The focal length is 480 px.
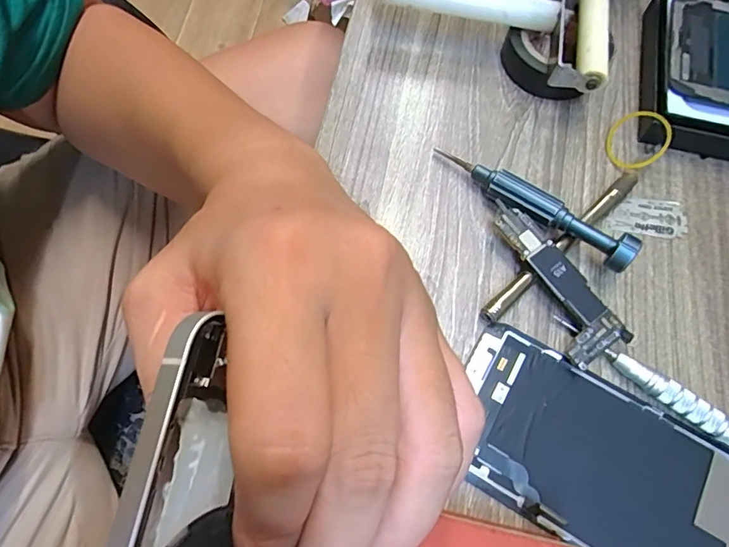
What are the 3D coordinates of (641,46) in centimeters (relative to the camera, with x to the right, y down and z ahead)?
(16.3, -13.3, 28.2)

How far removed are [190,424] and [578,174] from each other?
0.735 feet

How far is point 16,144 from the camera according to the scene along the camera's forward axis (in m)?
0.565

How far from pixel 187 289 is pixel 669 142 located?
0.789 ft

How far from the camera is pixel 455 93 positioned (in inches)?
10.72

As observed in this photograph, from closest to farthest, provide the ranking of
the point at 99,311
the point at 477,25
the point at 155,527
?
the point at 155,527 → the point at 477,25 → the point at 99,311

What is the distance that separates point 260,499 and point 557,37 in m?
0.271

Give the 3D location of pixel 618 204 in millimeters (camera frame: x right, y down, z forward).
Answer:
(129, -35, 244)

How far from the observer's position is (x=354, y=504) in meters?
0.114

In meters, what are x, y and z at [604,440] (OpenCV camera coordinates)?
(0.102, 0.071, 0.205)

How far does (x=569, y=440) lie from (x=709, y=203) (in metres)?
0.146

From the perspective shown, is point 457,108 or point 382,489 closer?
point 382,489

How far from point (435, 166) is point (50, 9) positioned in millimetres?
237

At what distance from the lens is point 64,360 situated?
1.172ft

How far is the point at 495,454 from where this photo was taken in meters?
0.200

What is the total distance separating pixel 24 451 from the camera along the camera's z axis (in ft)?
1.116

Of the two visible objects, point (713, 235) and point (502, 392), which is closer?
point (502, 392)

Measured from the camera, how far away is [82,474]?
0.379 m

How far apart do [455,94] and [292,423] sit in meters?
0.227

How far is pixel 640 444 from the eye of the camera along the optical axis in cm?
20.4

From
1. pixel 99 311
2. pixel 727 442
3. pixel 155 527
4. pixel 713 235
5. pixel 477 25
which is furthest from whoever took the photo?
pixel 99 311

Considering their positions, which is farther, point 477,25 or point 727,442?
point 477,25

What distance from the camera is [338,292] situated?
4.77 inches
